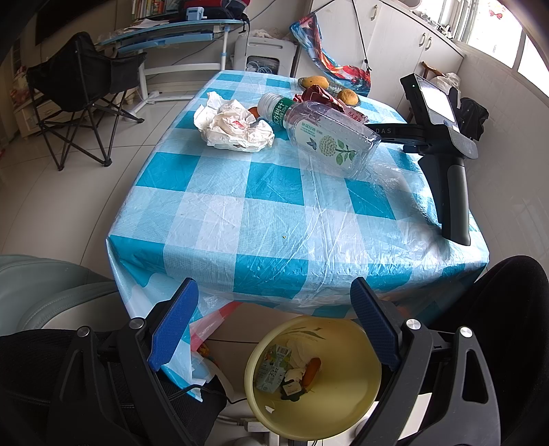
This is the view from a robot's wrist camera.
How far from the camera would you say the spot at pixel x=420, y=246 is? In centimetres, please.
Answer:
18.6 centimetres
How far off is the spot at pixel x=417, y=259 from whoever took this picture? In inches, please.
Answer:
6.9 inches
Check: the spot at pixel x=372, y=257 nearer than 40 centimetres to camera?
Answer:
Yep
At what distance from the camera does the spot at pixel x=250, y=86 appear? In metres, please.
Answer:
0.368 metres
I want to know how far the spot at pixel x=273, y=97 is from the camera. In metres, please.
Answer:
0.237 metres
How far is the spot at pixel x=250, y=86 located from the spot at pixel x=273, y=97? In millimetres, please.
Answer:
184 millimetres
